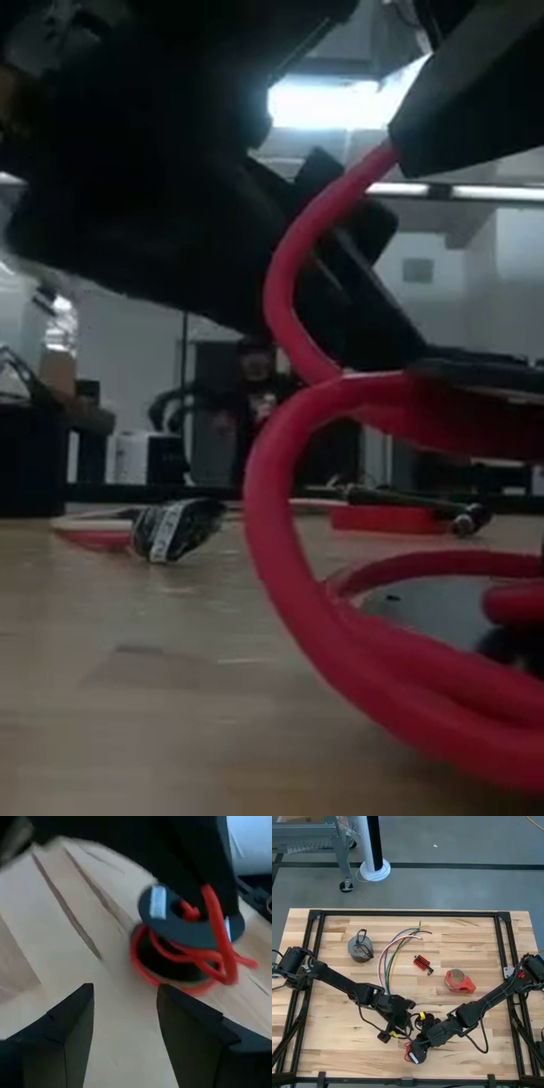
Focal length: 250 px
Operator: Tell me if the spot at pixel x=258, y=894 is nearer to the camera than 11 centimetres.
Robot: No
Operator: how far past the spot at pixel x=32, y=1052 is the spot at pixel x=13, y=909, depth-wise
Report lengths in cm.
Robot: ~15.5 centimetres
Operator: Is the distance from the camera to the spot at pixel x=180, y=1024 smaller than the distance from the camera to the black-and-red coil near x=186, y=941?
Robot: Yes
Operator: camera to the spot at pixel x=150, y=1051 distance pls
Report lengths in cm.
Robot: ~15.3 centimetres
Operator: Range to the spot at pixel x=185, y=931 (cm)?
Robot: ~14.2 centimetres
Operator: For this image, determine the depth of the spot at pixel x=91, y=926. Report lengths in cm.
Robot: ~19.4 centimetres
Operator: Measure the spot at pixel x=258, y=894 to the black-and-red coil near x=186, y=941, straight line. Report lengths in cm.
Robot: ~13.0 centimetres
